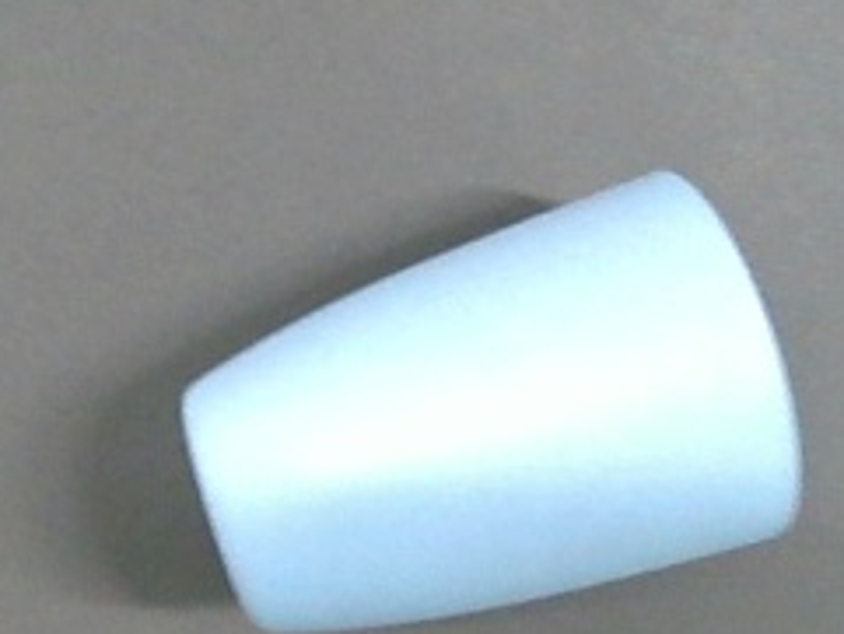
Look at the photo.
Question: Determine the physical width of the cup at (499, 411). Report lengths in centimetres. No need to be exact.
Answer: Around 7 centimetres

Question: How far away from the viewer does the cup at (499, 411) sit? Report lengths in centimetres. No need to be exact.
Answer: Around 24 centimetres

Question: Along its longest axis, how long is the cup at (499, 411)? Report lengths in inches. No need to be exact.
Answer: Around 4 inches

